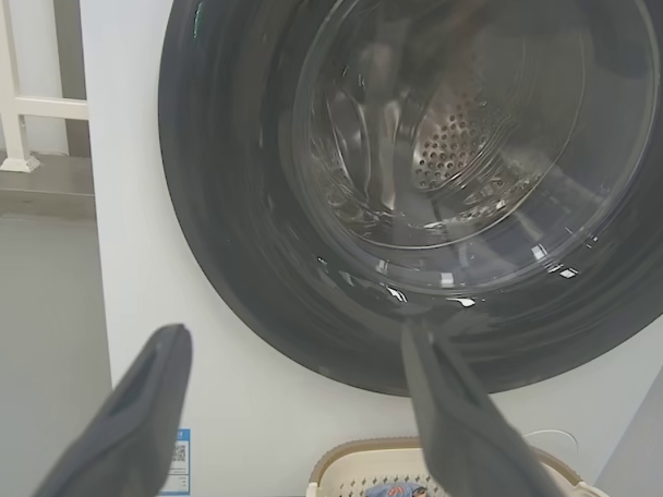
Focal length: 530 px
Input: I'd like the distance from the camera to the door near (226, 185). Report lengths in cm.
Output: 41.5
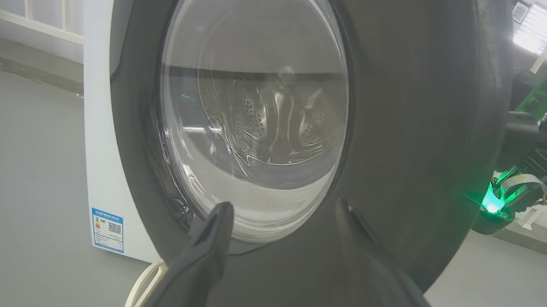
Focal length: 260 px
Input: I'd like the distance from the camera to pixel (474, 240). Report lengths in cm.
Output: 120.5
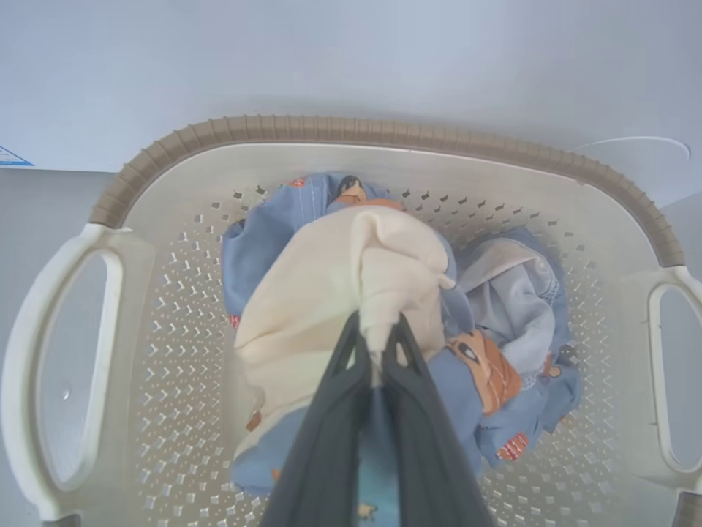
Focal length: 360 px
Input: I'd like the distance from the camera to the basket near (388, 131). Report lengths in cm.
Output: 19.8
